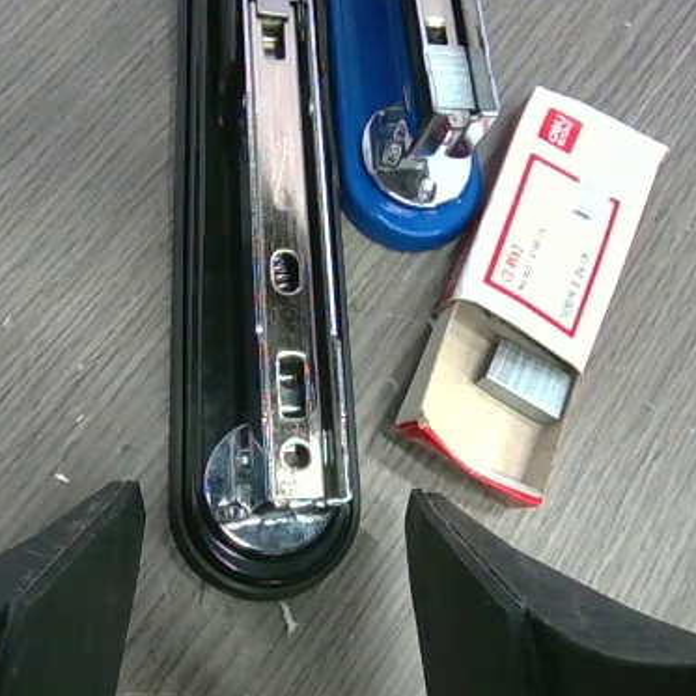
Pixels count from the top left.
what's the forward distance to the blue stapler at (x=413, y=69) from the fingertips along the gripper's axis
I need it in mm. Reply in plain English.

The forward distance from the fingertips along the approach axis to the blue stapler at (x=413, y=69) is 79mm.

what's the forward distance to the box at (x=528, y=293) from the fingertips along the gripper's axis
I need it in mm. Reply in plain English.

The forward distance from the fingertips along the approach axis to the box at (x=528, y=293) is 49mm.

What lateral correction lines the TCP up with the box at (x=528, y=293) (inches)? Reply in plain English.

I need to move sideways to line up with the box at (x=528, y=293), and the move is 2.4in right.

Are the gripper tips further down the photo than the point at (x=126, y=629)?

No.

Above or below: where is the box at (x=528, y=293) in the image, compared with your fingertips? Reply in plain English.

The box at (x=528, y=293) appears above the fingertips in the image.

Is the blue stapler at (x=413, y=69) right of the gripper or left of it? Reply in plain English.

From the hand's current position, the blue stapler at (x=413, y=69) is to the right.

